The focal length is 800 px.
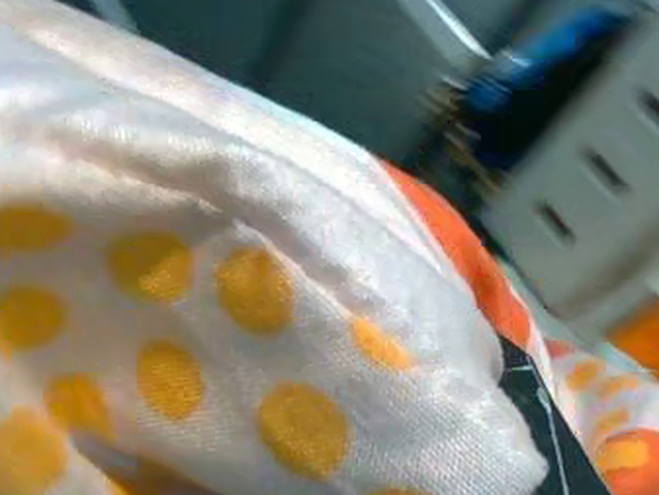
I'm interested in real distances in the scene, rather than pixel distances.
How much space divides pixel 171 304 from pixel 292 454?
15 millimetres

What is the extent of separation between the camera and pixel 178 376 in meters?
0.062

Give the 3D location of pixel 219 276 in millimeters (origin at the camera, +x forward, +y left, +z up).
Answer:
(62, 8, -2)

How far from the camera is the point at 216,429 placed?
0.199 feet

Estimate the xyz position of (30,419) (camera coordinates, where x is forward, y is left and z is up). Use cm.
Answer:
(6.4, 2.3, -1.4)

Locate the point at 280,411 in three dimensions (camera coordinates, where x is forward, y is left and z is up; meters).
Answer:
(0.059, 0.003, -0.012)

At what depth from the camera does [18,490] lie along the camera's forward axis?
0.210 ft

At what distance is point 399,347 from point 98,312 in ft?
0.078

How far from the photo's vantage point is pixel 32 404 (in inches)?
2.54

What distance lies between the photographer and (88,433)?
65 mm

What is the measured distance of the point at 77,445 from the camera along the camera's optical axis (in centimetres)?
6.5

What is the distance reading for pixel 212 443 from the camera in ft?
0.199

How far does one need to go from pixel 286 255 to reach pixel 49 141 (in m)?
0.019

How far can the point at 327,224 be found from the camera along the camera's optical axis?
2.38 inches

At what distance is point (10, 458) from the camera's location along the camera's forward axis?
0.208 ft

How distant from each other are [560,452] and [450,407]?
22 mm
